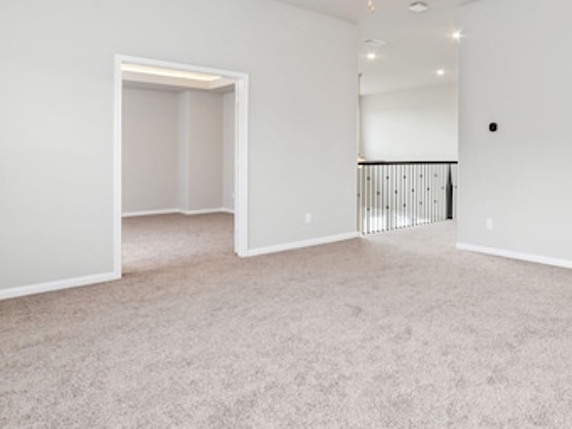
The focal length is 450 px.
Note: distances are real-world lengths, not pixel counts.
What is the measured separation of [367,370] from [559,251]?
3.05 meters

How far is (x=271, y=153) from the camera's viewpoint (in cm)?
552

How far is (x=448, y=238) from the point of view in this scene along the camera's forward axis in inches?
242

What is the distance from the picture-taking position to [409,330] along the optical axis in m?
3.00

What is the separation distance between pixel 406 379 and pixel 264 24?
434 cm

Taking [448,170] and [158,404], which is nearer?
[158,404]

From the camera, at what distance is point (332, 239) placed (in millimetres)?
6122

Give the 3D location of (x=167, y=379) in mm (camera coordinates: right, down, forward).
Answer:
(-570, 833, 2642)

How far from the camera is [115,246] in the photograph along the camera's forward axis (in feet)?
15.5

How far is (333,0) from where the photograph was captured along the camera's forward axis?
5.09 meters

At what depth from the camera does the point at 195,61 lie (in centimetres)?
487

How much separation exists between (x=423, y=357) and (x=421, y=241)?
3.53m

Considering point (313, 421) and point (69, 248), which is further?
point (69, 248)

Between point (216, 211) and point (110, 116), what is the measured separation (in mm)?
5318

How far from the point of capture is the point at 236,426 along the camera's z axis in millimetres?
2146

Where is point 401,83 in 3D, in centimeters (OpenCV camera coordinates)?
(290, -330, 1062)

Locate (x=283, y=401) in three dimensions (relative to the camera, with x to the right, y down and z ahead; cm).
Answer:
(2, 87, 230)

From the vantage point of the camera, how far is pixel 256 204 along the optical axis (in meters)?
5.47

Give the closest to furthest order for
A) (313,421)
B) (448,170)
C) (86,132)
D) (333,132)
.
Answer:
1. (313,421)
2. (86,132)
3. (333,132)
4. (448,170)

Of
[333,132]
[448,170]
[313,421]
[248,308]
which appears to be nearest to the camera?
[313,421]

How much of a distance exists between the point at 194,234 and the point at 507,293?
4.71 meters

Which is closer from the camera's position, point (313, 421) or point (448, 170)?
point (313, 421)

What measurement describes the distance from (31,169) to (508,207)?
183 inches
